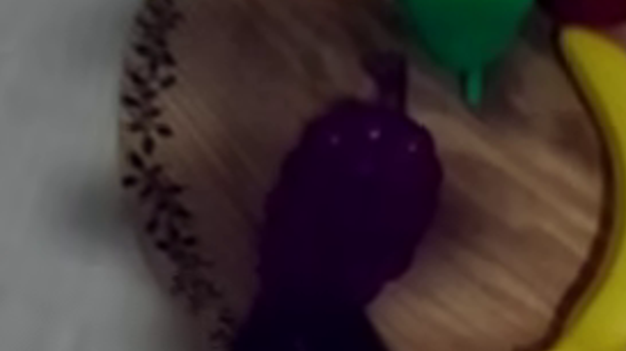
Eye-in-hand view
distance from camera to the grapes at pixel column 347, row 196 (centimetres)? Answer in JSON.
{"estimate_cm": 34.0}

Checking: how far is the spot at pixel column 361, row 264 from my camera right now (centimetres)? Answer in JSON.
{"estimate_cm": 34.1}

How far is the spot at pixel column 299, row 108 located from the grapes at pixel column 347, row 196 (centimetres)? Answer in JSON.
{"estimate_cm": 6.3}

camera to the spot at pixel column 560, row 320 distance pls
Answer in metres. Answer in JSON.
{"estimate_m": 0.367}

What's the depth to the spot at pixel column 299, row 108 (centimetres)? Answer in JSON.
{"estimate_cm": 38.7}

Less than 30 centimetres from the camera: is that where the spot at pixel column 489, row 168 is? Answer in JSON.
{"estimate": false}

